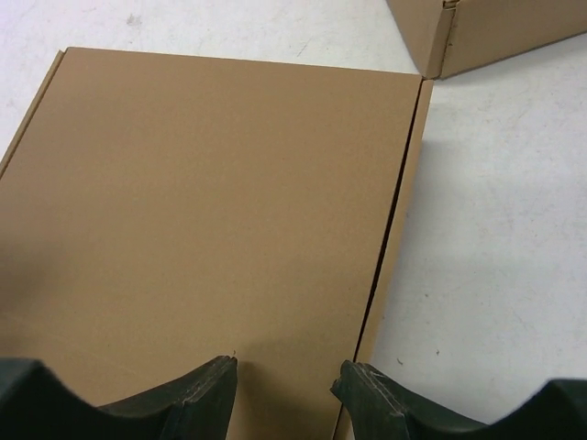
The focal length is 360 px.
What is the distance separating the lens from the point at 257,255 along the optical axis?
0.16 metres

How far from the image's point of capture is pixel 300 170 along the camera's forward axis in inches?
6.67

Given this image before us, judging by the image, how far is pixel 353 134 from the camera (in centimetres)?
16.9

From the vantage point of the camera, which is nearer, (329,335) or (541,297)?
(329,335)

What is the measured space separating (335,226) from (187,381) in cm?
8.8

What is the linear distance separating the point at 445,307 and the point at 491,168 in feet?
0.29

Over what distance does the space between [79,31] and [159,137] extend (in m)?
0.24

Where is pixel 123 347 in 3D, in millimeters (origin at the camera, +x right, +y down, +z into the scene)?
(-79, 61, 168)

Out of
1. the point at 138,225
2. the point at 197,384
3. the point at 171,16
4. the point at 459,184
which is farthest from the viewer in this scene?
the point at 171,16

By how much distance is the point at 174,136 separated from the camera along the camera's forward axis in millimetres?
191

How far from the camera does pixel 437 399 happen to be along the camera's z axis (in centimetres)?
18.9

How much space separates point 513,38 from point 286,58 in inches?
5.86

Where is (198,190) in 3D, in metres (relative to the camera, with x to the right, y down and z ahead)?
(-0.046, -0.014, 0.179)

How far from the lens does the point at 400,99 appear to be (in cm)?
17.0

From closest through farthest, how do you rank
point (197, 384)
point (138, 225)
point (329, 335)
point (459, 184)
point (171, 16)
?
point (197, 384) → point (329, 335) → point (138, 225) → point (459, 184) → point (171, 16)

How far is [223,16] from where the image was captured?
301 mm

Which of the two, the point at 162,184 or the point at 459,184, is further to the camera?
the point at 459,184

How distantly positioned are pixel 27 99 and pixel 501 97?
398 millimetres

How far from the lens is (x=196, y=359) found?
15.8 centimetres

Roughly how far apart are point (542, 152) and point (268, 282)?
17.8 cm

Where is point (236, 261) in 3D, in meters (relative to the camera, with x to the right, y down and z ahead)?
(-0.025, 0.020, 0.165)

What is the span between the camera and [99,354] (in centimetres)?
17.1

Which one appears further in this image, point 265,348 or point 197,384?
point 265,348
